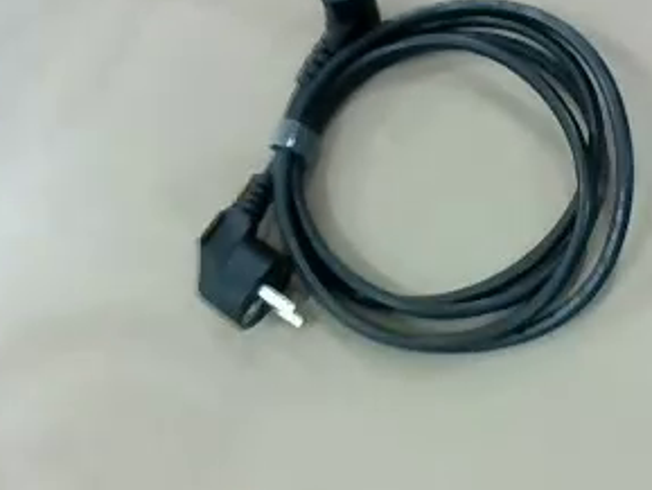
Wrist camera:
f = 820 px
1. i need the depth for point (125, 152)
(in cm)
approx. 42 cm
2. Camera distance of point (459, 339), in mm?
approx. 307 mm
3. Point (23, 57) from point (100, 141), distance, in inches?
approx. 4 in
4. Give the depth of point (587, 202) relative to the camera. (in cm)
approx. 29 cm
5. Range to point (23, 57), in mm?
approx. 473 mm
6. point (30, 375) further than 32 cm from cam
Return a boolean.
true
